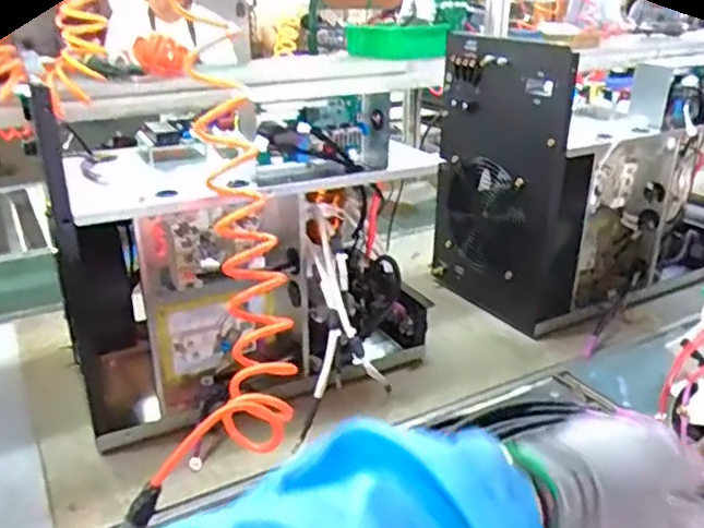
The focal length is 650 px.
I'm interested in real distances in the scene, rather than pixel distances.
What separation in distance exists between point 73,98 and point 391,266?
1.997ft

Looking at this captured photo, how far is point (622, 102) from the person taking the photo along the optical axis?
3.869ft

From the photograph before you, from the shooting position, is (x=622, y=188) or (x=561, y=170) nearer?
(x=561, y=170)

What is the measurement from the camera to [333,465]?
370 mm

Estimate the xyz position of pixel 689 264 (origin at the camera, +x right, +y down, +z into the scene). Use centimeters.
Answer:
(66.7, 0.1, 129.2)

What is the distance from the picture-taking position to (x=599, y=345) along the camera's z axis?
1069mm

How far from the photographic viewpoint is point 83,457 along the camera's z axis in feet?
2.842

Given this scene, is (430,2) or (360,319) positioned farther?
(430,2)

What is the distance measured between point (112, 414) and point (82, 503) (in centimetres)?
25.0

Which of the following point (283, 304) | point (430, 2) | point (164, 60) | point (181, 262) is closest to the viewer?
point (181, 262)

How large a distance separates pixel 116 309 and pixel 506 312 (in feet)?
2.138

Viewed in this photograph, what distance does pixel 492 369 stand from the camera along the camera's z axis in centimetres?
103.6

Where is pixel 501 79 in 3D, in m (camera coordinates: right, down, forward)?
(0.241, -0.298, 1.051)

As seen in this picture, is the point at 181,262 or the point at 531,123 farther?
the point at 531,123

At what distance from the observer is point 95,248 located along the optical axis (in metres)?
0.807

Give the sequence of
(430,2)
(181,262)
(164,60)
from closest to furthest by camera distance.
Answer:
(181,262) < (164,60) < (430,2)

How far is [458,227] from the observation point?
1.229 m

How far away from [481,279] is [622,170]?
1.002 feet

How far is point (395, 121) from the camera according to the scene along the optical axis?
1.868 m

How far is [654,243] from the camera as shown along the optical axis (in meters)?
1.197

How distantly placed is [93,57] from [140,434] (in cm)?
68.3

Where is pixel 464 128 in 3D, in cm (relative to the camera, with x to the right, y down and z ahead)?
(19.7, -23.9, 114.6)

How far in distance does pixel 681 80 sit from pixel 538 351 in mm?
502
